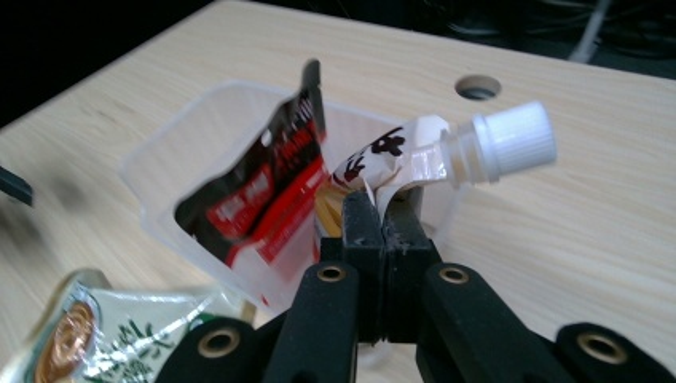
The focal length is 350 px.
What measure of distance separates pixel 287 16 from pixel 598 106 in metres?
0.47

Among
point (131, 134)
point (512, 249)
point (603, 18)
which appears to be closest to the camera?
point (512, 249)

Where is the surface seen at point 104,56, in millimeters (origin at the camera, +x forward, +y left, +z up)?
(927, 629, 363)

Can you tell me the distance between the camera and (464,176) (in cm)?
8.6

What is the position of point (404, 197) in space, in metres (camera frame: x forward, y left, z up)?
(0.104, -0.020, -0.002)

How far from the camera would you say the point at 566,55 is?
141.8 centimetres

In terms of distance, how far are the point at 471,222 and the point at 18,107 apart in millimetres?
1025

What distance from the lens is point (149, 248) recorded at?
0.32 meters

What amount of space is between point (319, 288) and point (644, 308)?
0.866 ft

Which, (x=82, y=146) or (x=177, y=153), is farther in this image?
(x=82, y=146)

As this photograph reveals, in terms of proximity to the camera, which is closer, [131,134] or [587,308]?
[587,308]

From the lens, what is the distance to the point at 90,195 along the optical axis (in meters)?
0.38

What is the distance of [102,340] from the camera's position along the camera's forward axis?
258mm

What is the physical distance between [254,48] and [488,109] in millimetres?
359

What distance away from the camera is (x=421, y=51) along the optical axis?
0.45m

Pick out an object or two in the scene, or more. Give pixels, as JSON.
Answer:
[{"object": "clear tub", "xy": [198, 134]}]

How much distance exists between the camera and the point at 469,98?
0.40 m

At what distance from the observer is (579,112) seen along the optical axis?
34.0 centimetres
